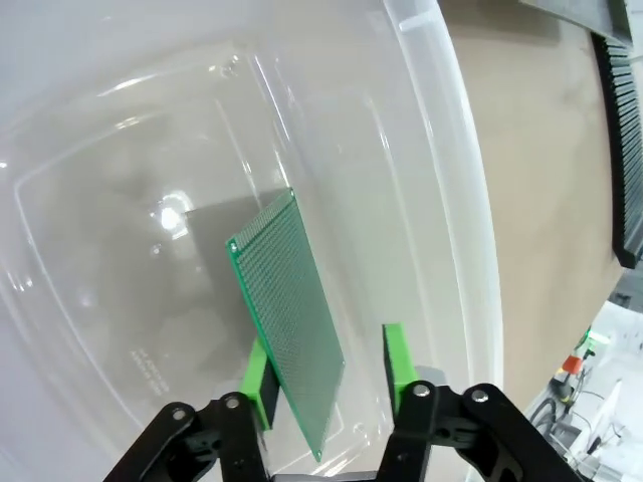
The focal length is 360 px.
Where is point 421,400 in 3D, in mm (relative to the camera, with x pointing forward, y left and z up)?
(94, -28, -44)

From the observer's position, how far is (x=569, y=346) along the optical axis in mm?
442

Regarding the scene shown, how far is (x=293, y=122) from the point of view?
0.19m

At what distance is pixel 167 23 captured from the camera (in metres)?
0.14

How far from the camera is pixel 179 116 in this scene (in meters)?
0.16

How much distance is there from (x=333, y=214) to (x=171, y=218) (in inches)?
3.57

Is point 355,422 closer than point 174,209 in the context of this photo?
No

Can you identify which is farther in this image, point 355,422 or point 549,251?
point 549,251

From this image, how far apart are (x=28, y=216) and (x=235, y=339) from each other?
127 mm

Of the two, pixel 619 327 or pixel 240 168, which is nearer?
pixel 240 168

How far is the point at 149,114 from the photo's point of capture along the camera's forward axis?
0.15m

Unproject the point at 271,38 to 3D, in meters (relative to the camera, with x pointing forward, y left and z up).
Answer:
(0.173, 0.027, 0.112)

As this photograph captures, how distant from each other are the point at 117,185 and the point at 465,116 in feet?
0.49

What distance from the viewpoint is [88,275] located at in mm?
150

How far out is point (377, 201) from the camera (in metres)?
0.22

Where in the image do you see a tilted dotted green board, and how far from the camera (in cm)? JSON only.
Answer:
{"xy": [286, 311], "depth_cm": 14.0}

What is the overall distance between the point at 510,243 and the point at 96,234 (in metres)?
0.32

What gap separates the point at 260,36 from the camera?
17.0 cm
